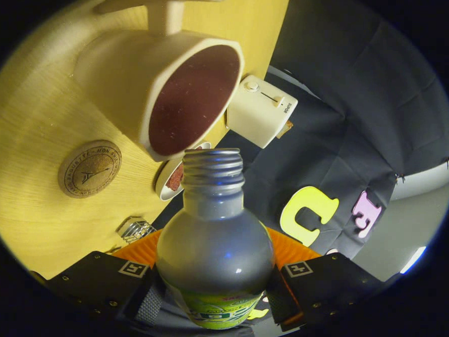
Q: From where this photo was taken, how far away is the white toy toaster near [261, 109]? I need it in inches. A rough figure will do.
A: 15
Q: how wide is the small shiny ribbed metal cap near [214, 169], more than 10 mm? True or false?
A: true
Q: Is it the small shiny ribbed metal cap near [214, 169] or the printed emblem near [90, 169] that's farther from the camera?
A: printed emblem
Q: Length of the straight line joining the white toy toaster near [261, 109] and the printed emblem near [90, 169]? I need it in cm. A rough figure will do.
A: 37
